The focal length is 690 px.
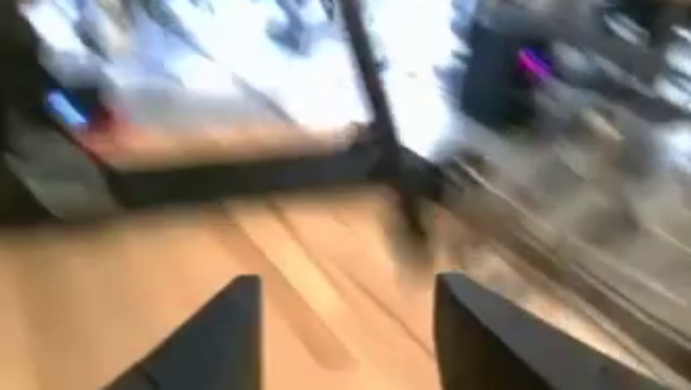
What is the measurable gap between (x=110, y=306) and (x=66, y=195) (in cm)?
11.5

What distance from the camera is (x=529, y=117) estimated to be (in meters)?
3.43

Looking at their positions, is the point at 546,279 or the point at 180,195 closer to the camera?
the point at 546,279

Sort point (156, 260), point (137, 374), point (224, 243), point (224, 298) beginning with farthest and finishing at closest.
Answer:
point (224, 243) → point (156, 260) → point (224, 298) → point (137, 374)

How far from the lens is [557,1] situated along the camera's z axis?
367.6cm

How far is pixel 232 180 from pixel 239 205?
0.02m

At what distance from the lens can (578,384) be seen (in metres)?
0.07

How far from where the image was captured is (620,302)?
428 mm

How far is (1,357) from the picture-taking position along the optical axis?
1.166 ft

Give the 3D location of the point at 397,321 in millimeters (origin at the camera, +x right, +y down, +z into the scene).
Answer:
(32, 80, 441)

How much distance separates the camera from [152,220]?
0.51 metres

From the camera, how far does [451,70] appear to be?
145.56 inches

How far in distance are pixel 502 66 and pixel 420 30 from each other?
1.07 metres

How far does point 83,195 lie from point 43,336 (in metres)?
0.14

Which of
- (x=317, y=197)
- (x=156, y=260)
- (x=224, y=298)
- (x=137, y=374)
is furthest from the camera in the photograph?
(x=317, y=197)

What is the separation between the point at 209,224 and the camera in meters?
0.52

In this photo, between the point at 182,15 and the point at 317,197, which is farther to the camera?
the point at 182,15

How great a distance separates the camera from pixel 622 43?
10.484 ft

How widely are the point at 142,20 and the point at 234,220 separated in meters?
3.47

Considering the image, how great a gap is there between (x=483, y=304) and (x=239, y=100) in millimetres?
3260

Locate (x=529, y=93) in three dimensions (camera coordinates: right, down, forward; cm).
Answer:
(87.9, -48.7, 337.3)

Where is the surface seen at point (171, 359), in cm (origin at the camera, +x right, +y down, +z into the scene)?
(-1.9, 1.8, 7.4)

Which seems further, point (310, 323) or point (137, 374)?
point (310, 323)
